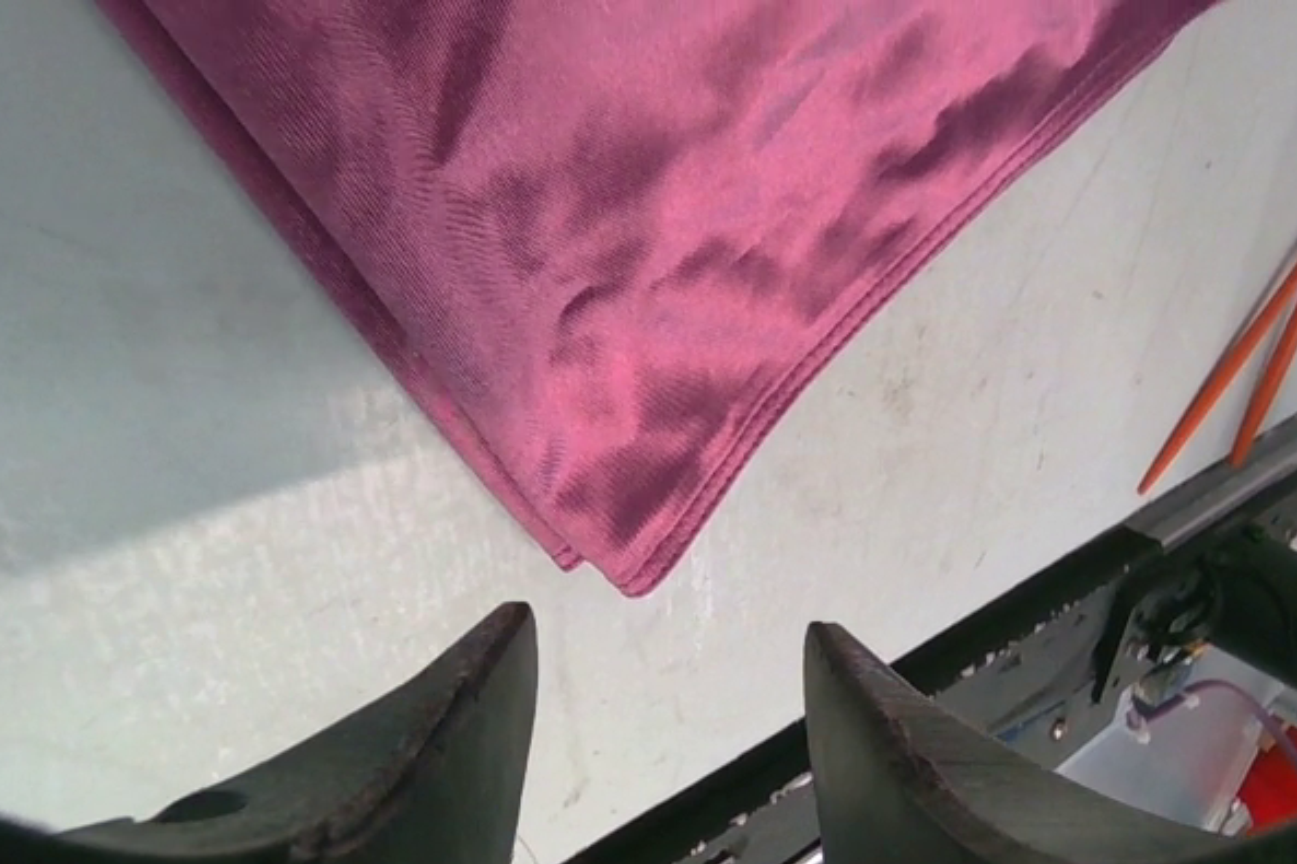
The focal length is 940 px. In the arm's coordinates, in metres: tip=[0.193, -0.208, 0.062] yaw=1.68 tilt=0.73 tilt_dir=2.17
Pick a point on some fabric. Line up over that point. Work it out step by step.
Fabric: at (606, 197)
Where the gripper would land: (512, 516)
Offset right in the picture ~ 0.025 m
Offset up in the picture ~ 0.056 m
Picture right, in the arm's axes = (cos(yaw), sin(yaw)) = (cos(1.68), sin(1.68)) = (-0.109, 0.994)
Picture up, in the arm's axes = (-sin(yaw), cos(yaw)) = (-0.994, -0.109)
Move = offset right * picture right + offset up * picture up = 0.025 * (-0.109, 0.994) + 0.056 * (-0.994, -0.109) = (-0.058, 0.019) m
Goal = tip + move = (0.193, -0.208) + (-0.058, 0.019) = (0.135, -0.189) m
Length of the move = sqrt((-0.058)**2 + 0.019**2) = 0.061 m
Lined up already (within 0.02 m)? 0.061 >= 0.02, so no
